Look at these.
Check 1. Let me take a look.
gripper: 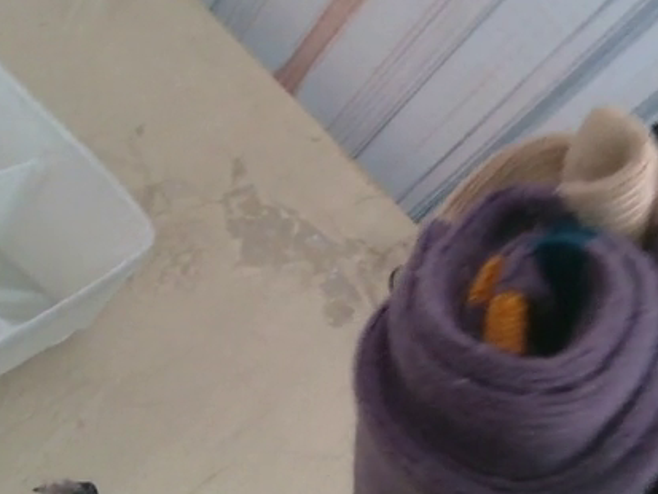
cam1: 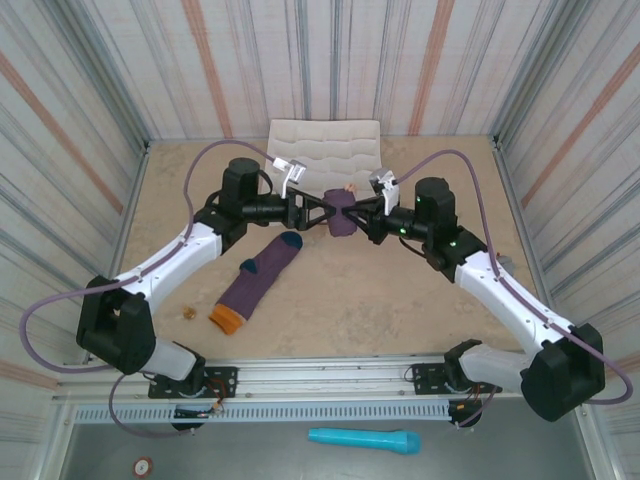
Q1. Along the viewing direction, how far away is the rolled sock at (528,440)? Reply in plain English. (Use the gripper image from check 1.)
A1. The rolled sock at (528,440) appears at a camera distance of 7.3 cm.

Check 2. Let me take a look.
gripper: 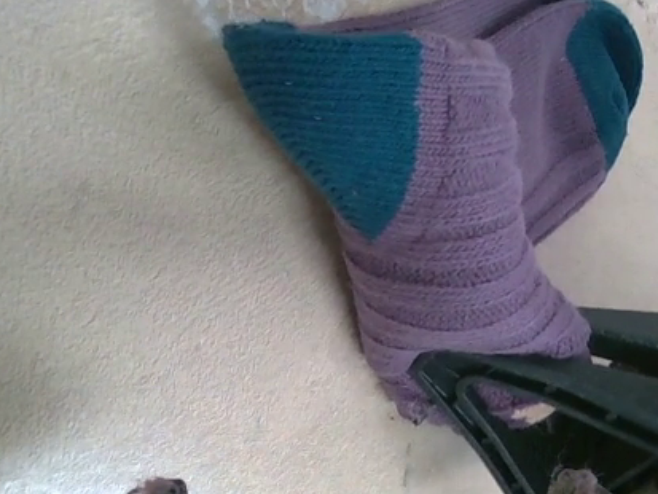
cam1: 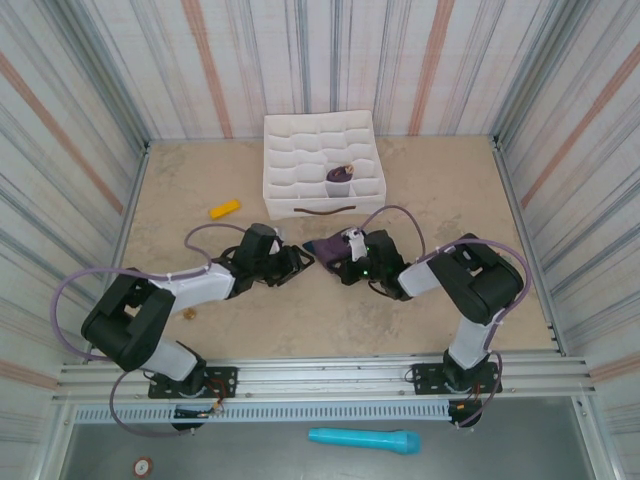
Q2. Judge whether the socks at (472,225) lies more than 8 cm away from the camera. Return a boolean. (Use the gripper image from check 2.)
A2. true

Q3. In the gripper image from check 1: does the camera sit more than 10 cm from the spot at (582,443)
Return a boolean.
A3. false

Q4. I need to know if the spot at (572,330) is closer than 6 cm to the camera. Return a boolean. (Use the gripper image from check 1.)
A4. false

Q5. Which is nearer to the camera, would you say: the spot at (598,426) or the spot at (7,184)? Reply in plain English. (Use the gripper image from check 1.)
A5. Of the spot at (598,426) and the spot at (7,184), the shallower in depth is the spot at (598,426).

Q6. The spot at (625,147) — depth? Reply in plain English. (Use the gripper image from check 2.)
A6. The distance from the camera to the spot at (625,147) is 27.3 cm.

